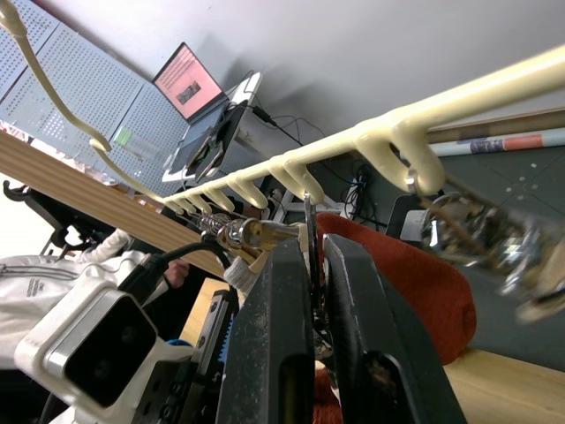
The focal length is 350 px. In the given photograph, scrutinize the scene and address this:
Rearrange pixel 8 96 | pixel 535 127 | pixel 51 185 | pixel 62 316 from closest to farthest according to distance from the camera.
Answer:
pixel 62 316 < pixel 51 185 < pixel 535 127 < pixel 8 96

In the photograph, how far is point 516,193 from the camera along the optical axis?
1022 millimetres

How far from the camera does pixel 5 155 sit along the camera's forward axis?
415 mm

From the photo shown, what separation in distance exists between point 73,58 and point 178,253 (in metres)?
1.722

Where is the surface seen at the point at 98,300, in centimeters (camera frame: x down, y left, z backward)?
(4.2, 8.6, -15.9)

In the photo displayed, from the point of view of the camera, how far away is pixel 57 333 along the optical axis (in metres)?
0.139

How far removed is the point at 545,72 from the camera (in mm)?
66

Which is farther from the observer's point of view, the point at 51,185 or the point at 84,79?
the point at 84,79

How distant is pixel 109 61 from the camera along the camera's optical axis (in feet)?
5.159

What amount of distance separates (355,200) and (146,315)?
125.8 centimetres

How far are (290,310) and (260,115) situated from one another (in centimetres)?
111.0

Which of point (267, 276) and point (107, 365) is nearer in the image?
point (267, 276)

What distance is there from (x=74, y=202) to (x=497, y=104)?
0.520 metres

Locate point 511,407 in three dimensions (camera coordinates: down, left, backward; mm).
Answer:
(151, -174, -261)

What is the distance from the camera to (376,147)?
0.086 metres

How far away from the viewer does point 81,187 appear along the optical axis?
47.0 cm

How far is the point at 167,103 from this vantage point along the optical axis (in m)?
1.683

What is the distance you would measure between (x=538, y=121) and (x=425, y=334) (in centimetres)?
121.5

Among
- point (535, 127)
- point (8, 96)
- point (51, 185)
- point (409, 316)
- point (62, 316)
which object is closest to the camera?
point (409, 316)

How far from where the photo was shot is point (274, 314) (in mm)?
65

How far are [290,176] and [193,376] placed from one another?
122mm

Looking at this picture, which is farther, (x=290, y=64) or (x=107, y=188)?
(x=290, y=64)

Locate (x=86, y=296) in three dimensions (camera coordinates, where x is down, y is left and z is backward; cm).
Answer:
(4.0, 9.2, -15.9)
